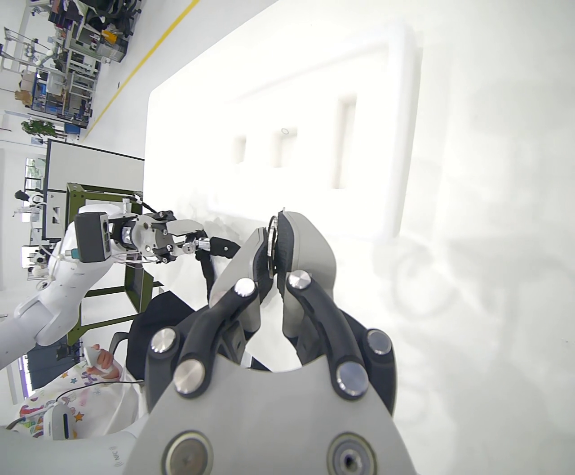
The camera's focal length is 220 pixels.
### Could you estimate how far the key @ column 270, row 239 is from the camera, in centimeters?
around 12.2 cm

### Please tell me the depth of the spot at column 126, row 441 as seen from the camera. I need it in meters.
around 0.323 m

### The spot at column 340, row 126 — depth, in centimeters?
around 23.2 cm

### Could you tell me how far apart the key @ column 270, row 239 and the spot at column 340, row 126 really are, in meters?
around 0.178 m

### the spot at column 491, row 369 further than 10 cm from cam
yes

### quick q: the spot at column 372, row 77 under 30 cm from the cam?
yes

